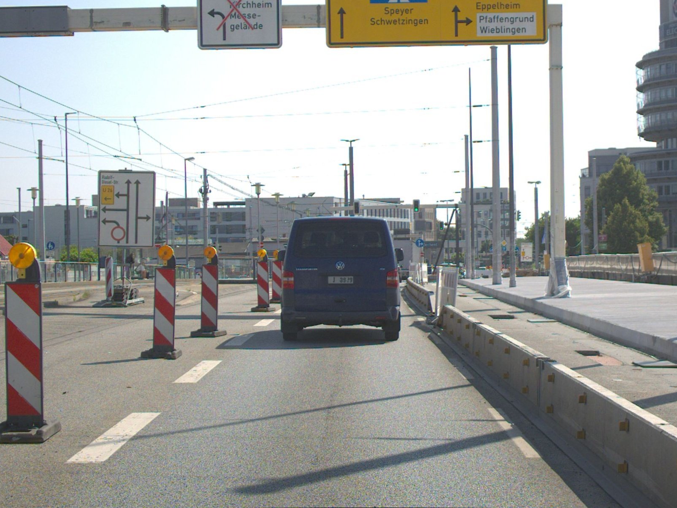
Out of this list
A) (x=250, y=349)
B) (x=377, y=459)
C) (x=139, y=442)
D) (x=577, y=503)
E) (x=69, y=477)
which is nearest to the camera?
(x=577, y=503)

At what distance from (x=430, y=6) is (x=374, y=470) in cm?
2949

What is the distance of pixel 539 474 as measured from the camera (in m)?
9.39

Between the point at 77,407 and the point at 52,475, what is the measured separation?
4.05m

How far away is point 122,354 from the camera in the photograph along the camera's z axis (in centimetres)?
1976

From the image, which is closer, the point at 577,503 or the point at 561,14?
the point at 577,503

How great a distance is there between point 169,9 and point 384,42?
5756 mm

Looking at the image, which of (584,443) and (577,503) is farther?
(584,443)

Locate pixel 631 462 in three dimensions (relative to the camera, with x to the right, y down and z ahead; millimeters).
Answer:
(1709, 1207, 8428)

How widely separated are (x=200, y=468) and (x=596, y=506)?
2.77 m

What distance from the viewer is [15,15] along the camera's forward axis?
38428mm

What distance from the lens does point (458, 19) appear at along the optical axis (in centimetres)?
3790

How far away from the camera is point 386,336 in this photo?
21.6m

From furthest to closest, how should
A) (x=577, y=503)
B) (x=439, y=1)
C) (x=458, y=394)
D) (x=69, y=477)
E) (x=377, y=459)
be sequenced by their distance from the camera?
1. (x=439, y=1)
2. (x=458, y=394)
3. (x=377, y=459)
4. (x=69, y=477)
5. (x=577, y=503)

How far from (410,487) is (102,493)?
74.1 inches

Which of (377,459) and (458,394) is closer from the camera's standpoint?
(377,459)

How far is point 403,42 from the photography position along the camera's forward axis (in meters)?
38.0

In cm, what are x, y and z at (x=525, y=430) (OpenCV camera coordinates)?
(152, 142, 1171)

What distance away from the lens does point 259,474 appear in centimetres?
935

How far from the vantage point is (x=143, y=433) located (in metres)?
11.6

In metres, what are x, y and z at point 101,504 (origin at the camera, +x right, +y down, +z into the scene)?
(-1.35, 1.42, 8.29)

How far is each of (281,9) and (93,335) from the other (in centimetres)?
1642

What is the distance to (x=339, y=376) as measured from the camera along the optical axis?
1649 centimetres
